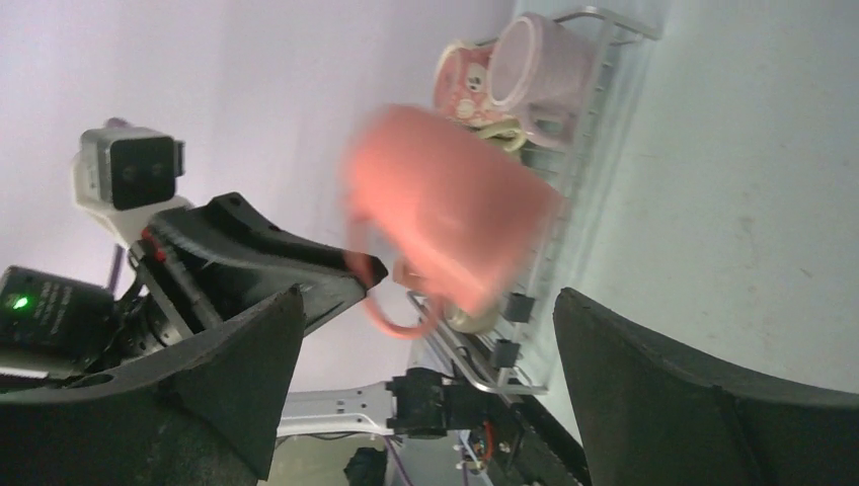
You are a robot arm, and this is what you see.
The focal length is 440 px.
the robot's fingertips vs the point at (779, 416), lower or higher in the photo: higher
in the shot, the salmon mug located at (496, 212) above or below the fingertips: above
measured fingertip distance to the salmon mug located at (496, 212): 0.040 m
